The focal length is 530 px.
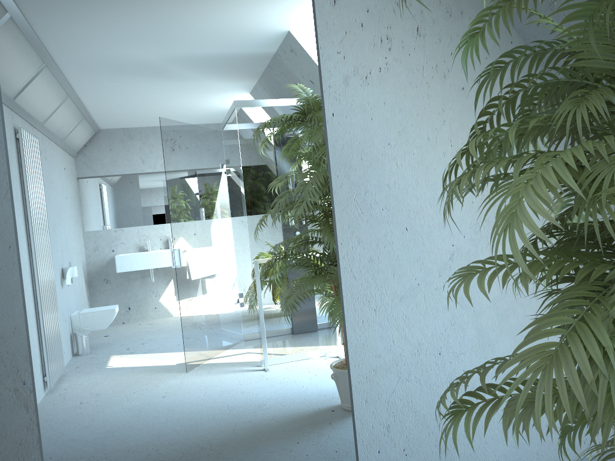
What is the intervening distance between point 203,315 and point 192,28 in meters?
1.02

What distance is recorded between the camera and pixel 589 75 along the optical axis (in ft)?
3.78

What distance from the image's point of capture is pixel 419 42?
6.91ft

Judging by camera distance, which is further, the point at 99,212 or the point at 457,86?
the point at 457,86

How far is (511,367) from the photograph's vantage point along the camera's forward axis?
2.22 meters

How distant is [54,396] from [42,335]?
209mm

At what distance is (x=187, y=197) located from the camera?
1895 mm

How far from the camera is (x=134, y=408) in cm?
185

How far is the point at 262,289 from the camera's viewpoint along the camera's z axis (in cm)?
197

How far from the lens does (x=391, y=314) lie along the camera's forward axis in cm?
208

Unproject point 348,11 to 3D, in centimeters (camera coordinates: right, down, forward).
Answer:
(16, -83, 203)

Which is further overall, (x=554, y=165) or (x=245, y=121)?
(x=245, y=121)

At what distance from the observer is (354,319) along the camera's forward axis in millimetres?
2042

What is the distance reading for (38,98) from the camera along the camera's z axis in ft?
5.80

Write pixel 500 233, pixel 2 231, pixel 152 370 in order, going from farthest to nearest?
pixel 152 370 > pixel 2 231 > pixel 500 233

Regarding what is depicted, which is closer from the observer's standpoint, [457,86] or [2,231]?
[2,231]

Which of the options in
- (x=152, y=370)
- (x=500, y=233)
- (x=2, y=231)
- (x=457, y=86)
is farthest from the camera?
(x=457, y=86)

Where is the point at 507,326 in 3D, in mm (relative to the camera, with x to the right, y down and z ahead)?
(834, 401, 2217)

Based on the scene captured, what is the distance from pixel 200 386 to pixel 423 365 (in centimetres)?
87

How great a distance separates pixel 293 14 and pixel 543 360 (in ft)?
5.18

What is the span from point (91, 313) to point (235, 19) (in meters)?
1.16

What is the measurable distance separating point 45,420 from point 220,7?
1551 mm

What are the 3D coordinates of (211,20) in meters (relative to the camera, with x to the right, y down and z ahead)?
(-0.35, -0.76, 1.91)
